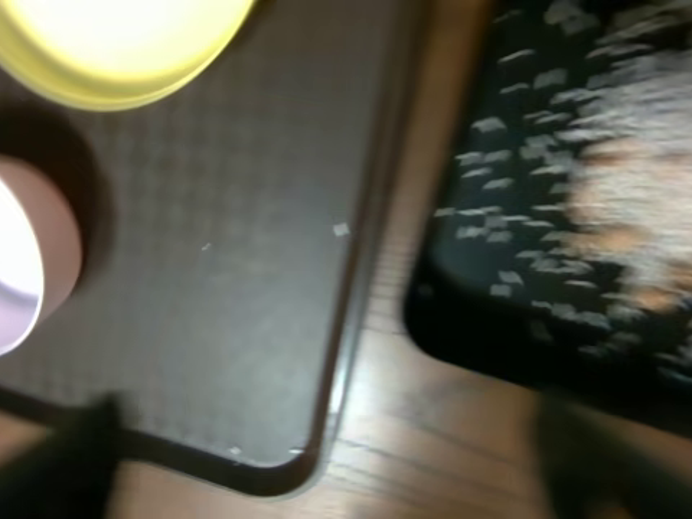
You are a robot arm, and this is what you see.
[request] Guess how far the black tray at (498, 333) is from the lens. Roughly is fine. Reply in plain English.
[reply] The depth is 25 cm.
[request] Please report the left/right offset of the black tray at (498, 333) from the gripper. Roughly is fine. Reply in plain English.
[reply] I'd say 9 cm right.
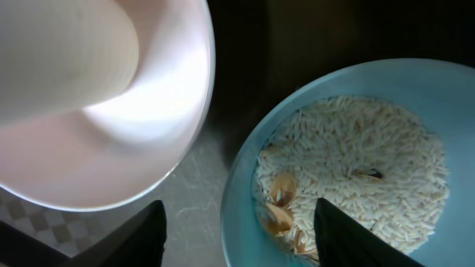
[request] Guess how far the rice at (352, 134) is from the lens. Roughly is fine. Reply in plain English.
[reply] The depth is 13 cm.
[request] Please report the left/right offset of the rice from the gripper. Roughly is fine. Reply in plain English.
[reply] I'd say 6 cm right.
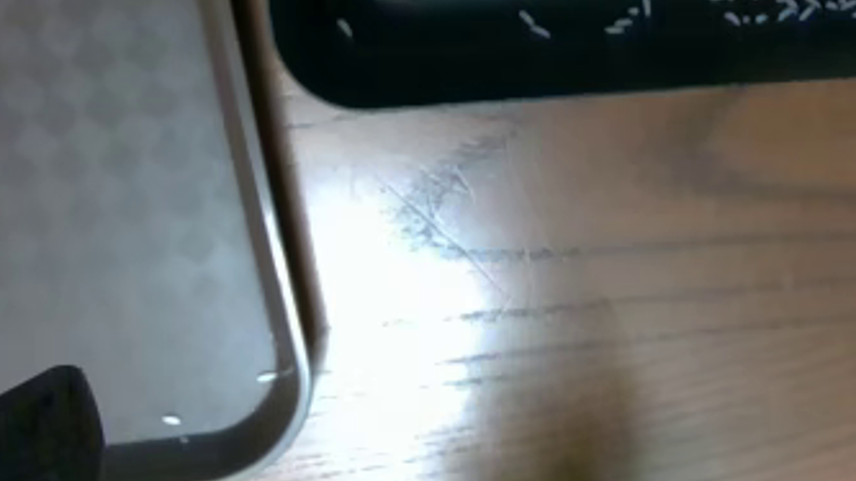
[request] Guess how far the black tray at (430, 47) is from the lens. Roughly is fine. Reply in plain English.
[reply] The depth is 27 cm.
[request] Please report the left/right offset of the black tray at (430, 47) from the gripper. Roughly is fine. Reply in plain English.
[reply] I'd say 2 cm left.
